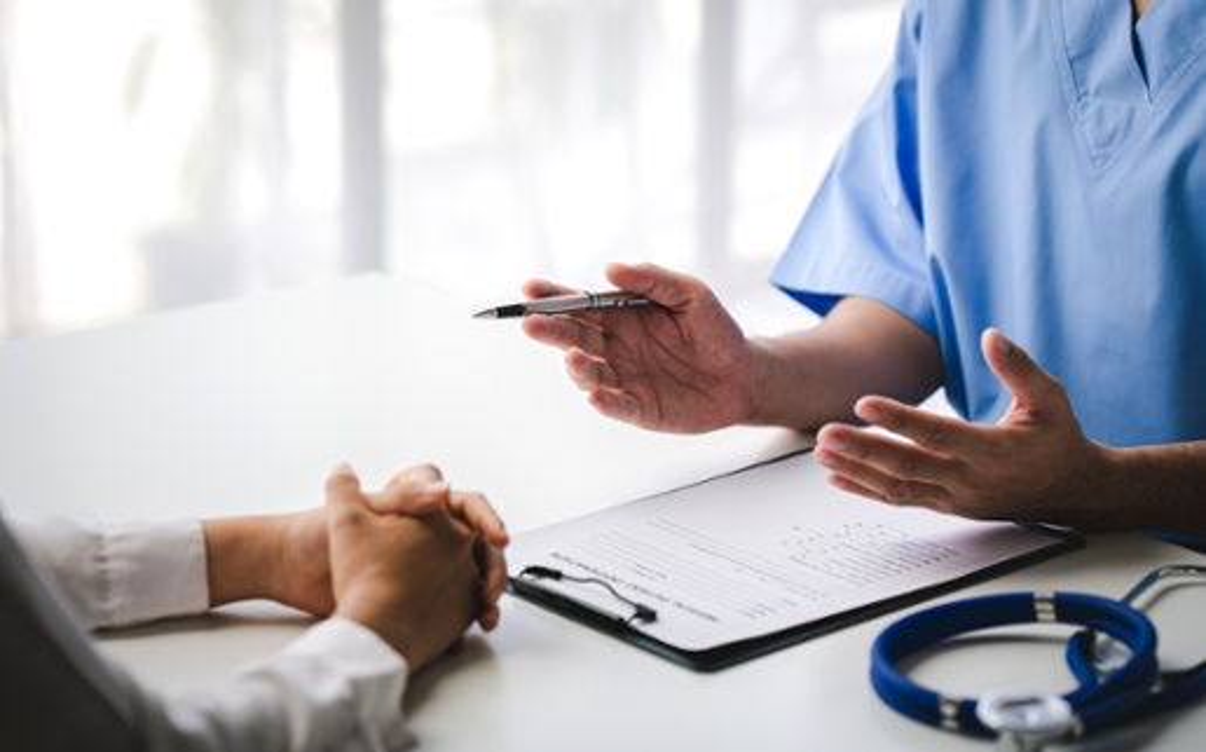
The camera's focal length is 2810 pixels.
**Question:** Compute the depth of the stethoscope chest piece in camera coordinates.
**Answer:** 4.4 ft

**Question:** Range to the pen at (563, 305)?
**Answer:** 5.9 ft

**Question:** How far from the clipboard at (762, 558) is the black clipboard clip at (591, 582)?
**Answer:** 0.3 ft

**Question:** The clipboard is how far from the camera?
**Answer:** 5.3 ft

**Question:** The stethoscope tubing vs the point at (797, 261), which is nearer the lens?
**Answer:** the stethoscope tubing

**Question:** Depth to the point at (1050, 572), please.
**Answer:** 5.3 ft

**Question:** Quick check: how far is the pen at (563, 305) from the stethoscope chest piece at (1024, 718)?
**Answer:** 1.8 ft

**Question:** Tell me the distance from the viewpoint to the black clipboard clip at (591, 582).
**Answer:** 5.2 ft

